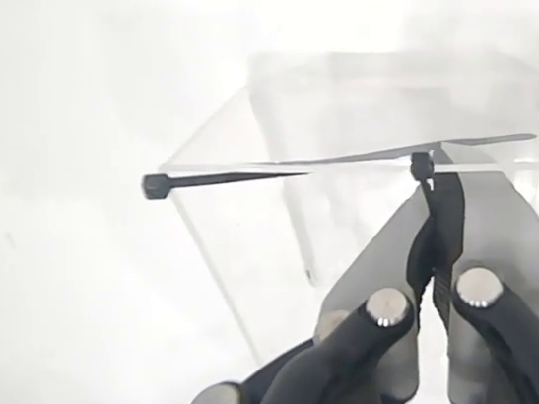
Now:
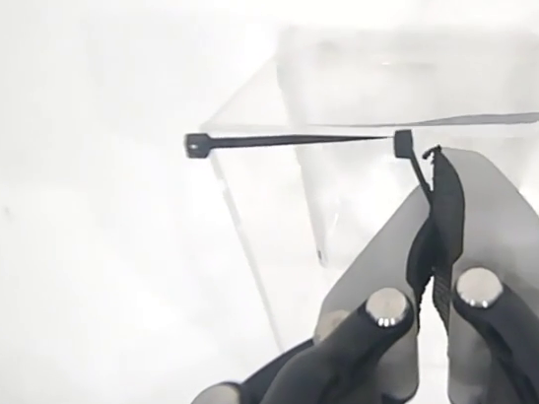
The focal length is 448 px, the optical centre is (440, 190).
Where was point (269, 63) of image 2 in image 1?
[242, 86]
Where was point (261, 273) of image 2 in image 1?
[257, 289]
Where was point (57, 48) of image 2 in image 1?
[38, 80]
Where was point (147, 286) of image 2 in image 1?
[149, 303]
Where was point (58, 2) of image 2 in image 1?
[34, 35]
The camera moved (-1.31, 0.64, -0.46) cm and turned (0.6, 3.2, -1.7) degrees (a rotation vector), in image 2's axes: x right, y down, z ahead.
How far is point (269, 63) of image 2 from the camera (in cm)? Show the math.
In image 1: (242, 86)
Lens distortion: small
Corrected for the turn = (242, 86) rotated by (-0.6, -3.2, 1.7) degrees = (215, 82)
Disparity in x = 215 - 269 = -54 px
Pixels from centre = 215 - 440 = -225 px
Depth = (focal length · move right - pixels from centre · move ahead) / disparity = (448 · (-1.31) - (-225) · (-0.46)) / (-54) = (-586.88 - 103.5) / (-54) = -690.38 / (-54) = 12.8 cm
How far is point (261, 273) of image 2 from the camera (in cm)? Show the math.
In image 1: (257, 289)
Lens distortion: small
Corrected for the turn = (257, 289) rotated by (-0.6, -3.2, 1.7) degrees = (224, 290)
Disparity in x = 224 - 261 = -37 px
Pixels from centre = 224 - 440 = -216 px
Depth = (focal length · move right - pixels from centre · move ahead) / disparity = (448 · (-1.31) - (-216) · (-0.46)) / (-37) = (-586.88 - 99.36) / (-37) = -686.24 / (-37) = 18.5 cm
